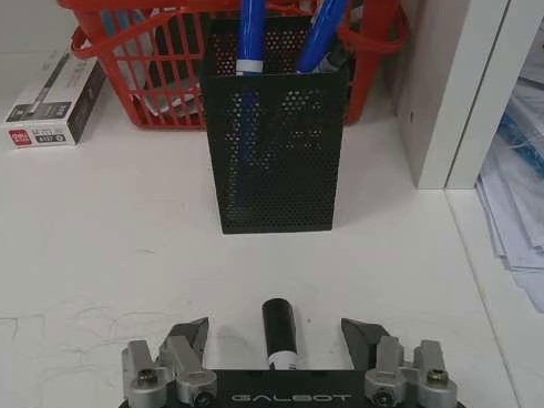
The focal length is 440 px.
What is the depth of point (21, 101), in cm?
37.7
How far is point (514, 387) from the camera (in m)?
0.21
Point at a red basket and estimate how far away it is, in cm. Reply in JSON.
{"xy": [140, 30], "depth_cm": 28.3}
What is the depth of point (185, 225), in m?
0.29
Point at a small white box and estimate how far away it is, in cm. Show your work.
Pixel: (53, 99)
Edges: (26, 90), (88, 121)
Size in the image = √((88 - 26)² + (121 - 90)²) = 69 px
Physical size ≈ 6.4 cm
Depth = focal length × physical size / size in the image = 440 × 6.4 / 69 = 40.8 cm
